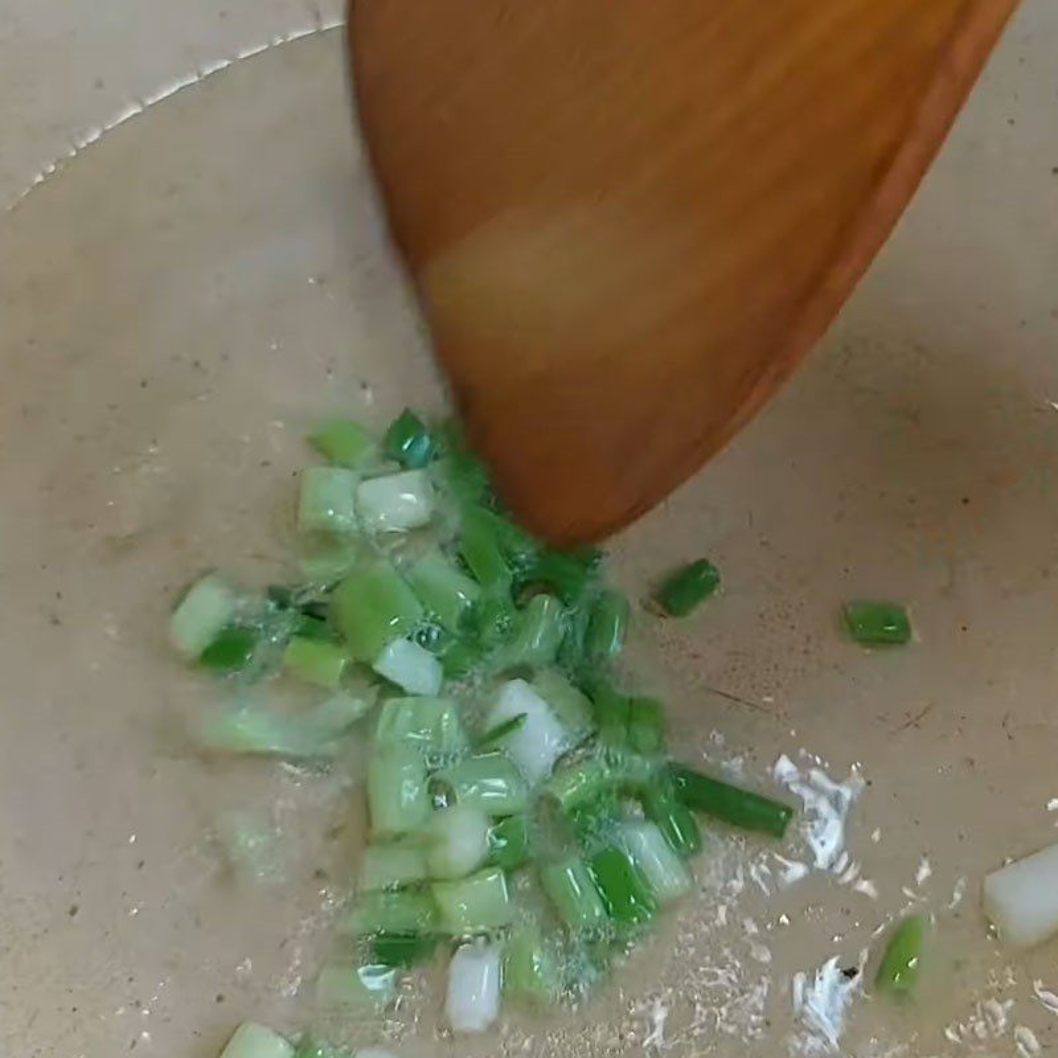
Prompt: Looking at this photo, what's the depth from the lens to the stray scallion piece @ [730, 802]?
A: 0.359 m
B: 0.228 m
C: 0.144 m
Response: A

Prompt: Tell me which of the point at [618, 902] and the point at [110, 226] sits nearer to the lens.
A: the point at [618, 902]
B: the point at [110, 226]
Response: A

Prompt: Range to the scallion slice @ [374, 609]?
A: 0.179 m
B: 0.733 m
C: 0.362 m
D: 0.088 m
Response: C

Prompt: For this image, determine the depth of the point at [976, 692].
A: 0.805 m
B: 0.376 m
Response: B

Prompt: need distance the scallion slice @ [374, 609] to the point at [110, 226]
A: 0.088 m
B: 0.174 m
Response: A

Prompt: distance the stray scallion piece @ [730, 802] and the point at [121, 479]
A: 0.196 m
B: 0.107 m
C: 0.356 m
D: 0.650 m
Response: B

